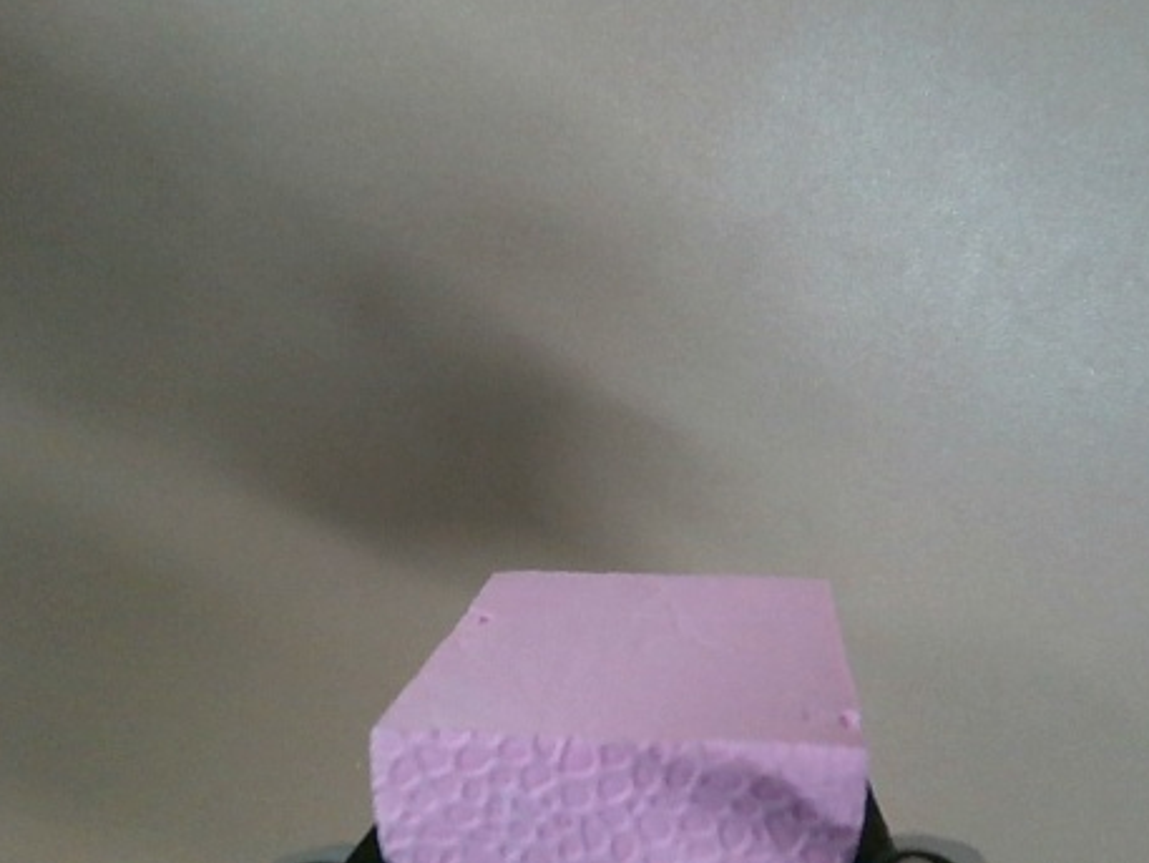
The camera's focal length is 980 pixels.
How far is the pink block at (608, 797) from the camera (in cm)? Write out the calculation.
Physical span ≈ 5.8 cm
Opposite edges: (375, 797), (863, 797)
Span in pixels = 863 − 375 = 488 px
Depth = focal length × physical span ÷ span in pixels = 980 × 5.8 ÷ 488 = 11.6 cm
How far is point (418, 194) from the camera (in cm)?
29.3
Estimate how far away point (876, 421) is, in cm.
30.7
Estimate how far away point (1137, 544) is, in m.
0.315
